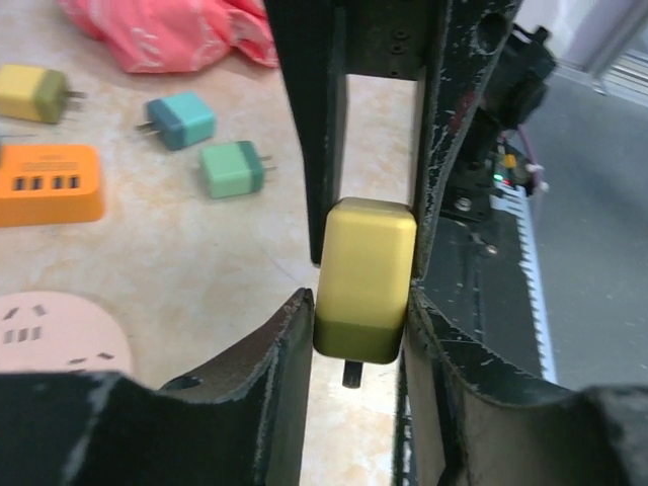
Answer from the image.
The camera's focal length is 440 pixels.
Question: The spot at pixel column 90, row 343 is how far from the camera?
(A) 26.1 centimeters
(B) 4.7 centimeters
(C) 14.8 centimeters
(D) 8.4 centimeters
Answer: A

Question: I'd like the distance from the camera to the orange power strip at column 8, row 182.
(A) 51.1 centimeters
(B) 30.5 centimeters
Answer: B

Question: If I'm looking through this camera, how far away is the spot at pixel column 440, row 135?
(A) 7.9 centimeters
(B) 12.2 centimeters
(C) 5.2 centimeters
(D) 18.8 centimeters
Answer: B

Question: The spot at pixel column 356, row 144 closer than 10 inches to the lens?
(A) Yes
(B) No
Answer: B

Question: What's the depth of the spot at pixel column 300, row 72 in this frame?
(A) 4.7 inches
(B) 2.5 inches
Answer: A

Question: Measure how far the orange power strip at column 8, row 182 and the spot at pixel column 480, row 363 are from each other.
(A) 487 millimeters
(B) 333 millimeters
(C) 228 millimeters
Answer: B

